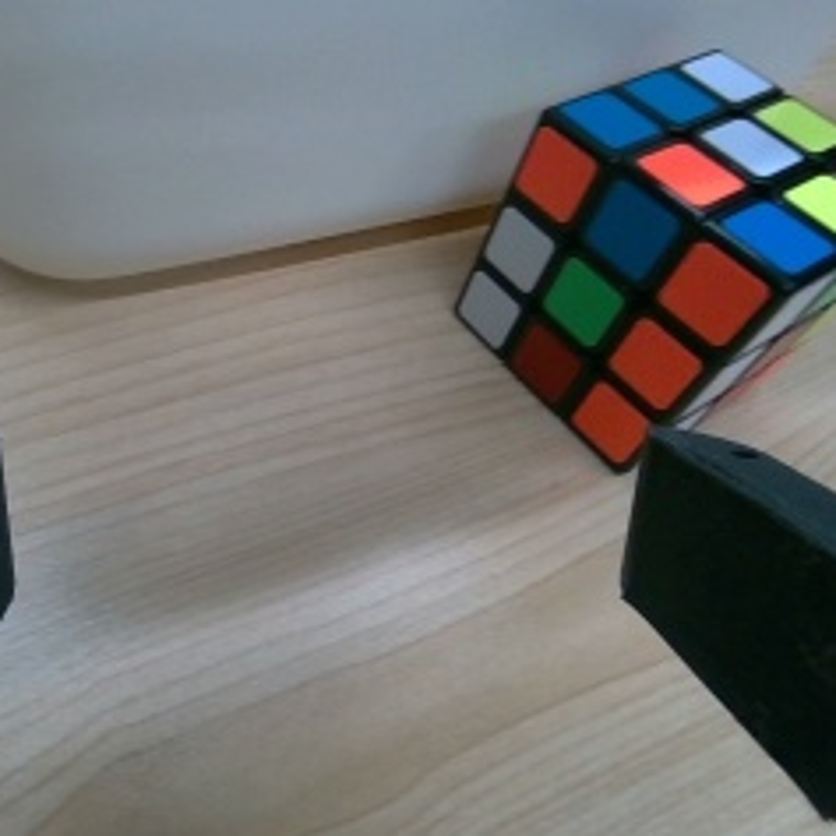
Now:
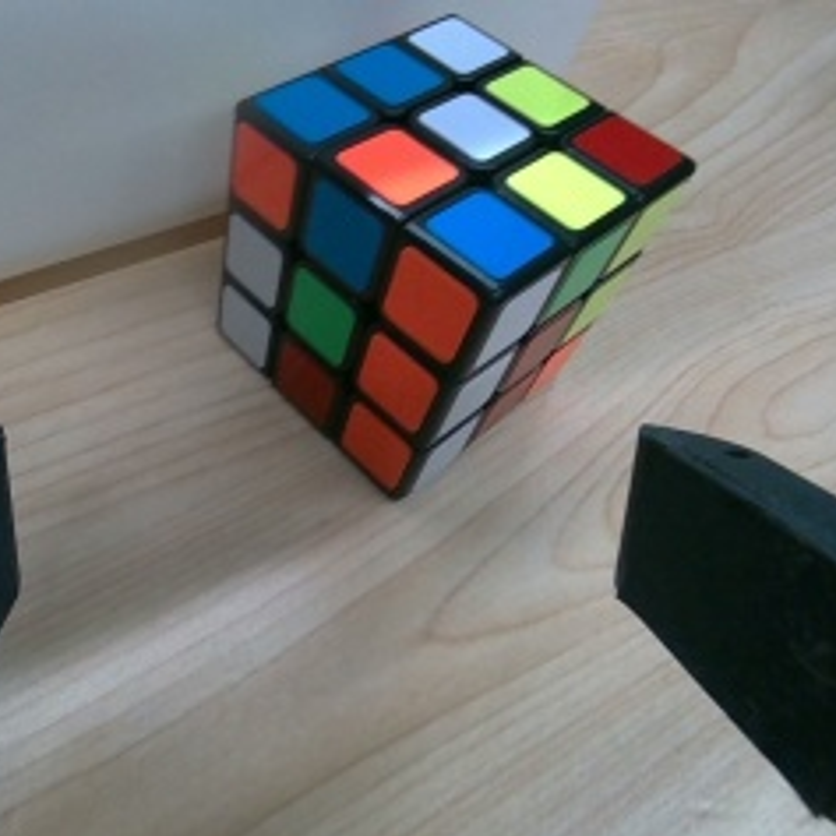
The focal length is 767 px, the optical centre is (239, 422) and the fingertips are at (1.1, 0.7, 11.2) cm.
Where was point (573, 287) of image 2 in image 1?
[828, 295]
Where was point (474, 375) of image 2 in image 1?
[736, 361]
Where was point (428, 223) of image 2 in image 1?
[724, 223]
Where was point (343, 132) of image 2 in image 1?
[639, 142]
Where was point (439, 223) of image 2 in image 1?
[733, 224]
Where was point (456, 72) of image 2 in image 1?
[728, 100]
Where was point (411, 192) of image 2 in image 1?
[708, 196]
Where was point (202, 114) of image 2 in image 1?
[487, 119]
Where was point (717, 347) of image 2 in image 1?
out of view
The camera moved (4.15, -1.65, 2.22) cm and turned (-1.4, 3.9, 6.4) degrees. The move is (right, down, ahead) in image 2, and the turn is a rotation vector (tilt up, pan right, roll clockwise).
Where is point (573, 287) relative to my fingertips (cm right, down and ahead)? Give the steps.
In image 1: (828, 295)
Lens distortion: small
Without the rotation = (828, 295) rotated by (1.4, -3.9, -6.4) degrees = (734, 223)
Disparity in x = 734 − 573 = 161 px
Pixels from centre = 734 − 239 = 495 px
Depth = (focal length × move right − pixels from centre × move ahead) ÷ disparity = (767 × 4.15 − 495 × 2.22) ÷ 161 = (3183.05 − 1098.9) ÷ 161 = 2084.15 ÷ 161 = 12.9 cm
Right of the camera = (x − centre x) × depth ÷ focal length = (573 − 239) × 12.9 ÷ 767 = 5.6 cm
Down from the camera = (y − centre y) × depth ÷ focal length = (287 − 422) × 12.9 ÷ 767 = -2.3 cm
From the fingertips = (right, down, depth) − fingertips = (5.6, -2.3, 12.9) − (1.1, 0.7, 11.2) = (4.5, -3.0, 1.7) cm
If I closed now, would that point be between the fingertips? no
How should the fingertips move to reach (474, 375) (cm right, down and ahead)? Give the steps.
In image 1: (736, 361)
Lens distortion: small
Without the rotation = (736, 361) rotated by (1.4, -3.9, -6.4) degrees = (656, 295)
Disparity in x = 656 − 474 = 182 px
Pixels from centre = 656 − 239 = 417 px
Depth = (focal length × move right − pixels from centre × move ahead) ÷ disparity = (767 × 4.15 − 417 × 2.22) ÷ 182 = (3183.05 − 925.74) ÷ 182 = 2257.31 ÷ 182 = 12.4 cm
Right of the camera = (x − centre x) × depth ÷ focal length = (474 − 239) × 12.4 ÷ 767 = 3.8 cm
Down from the camera = (y − centre y) × depth ÷ focal length = (375 − 422) × 12.4 ÷ 767 = -0.8 cm
From the fingertips = (right, down, depth) − fingertips = (3.8, -0.8, 12.4) − (1.1, 0.7, 11.2) = (2.7, -1.5, 1.2) cm
If I closed now, would that point be between the fingertips? no
